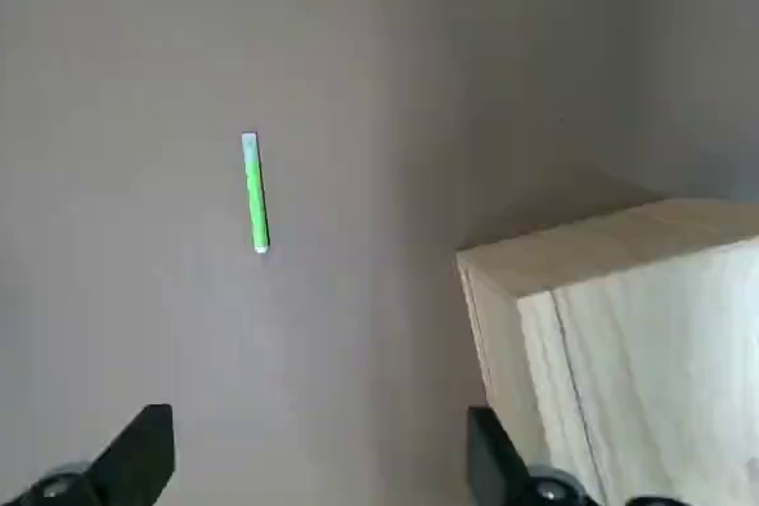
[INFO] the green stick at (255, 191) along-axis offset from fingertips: 0.417 meters
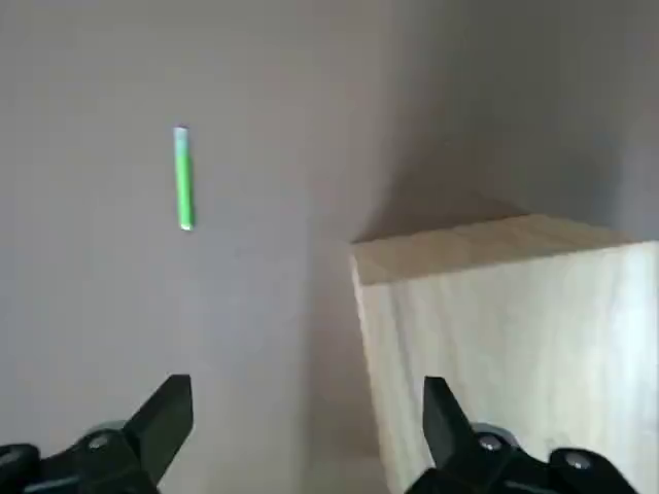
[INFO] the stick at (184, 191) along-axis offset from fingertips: 0.387 meters
